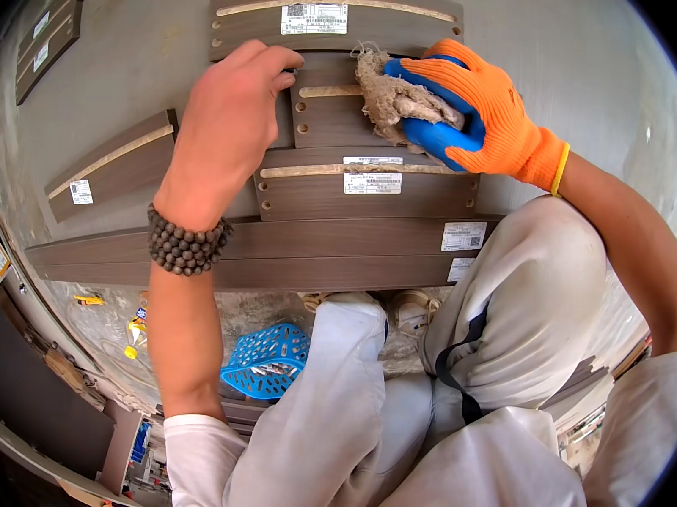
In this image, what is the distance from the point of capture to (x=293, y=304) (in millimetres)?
579

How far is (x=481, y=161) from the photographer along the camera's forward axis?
18.1 centimetres

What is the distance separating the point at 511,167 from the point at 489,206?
3.60 inches

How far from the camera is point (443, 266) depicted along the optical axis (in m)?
0.326

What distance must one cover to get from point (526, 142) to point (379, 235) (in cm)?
19.4

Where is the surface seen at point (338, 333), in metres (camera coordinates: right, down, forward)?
(0.000, 0.105, 0.333)

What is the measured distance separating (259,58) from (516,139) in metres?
0.208

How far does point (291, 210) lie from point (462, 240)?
0.212 metres

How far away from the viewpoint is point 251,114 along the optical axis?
0.143 metres

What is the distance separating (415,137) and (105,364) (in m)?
1.620

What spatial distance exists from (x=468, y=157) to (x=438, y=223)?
0.119 metres

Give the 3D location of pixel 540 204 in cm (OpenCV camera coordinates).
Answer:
(18.6, -4.7, 18.4)

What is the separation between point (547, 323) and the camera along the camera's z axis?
160 millimetres

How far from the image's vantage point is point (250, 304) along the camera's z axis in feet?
1.896

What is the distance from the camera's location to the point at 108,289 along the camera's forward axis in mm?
566

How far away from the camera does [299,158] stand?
0.827 ft

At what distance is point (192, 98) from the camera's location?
0.141 meters

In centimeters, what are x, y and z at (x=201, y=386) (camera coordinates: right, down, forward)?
(-15.1, 14.8, 23.2)
